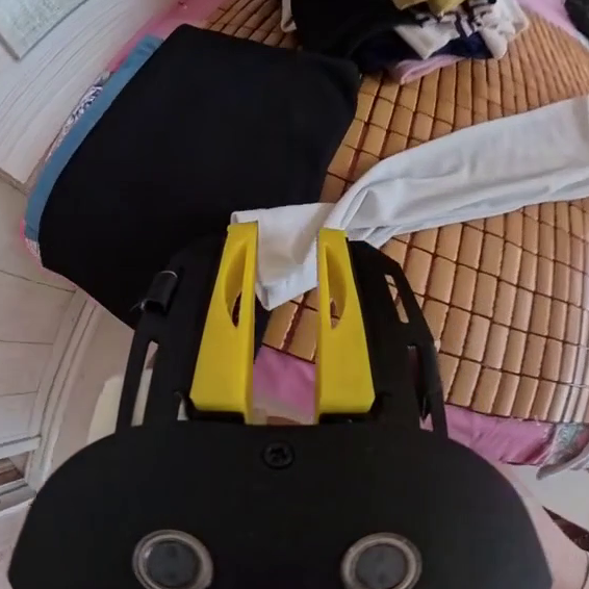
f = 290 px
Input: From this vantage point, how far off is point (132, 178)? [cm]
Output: Approximately 23.0 cm.
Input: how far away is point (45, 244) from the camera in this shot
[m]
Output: Approximately 0.232 m.
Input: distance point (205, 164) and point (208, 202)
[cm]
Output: Approximately 3.7 cm.
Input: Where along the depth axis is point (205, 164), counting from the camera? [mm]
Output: Approximately 232 mm.
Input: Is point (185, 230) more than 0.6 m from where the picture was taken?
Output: No.
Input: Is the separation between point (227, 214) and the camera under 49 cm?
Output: Yes.
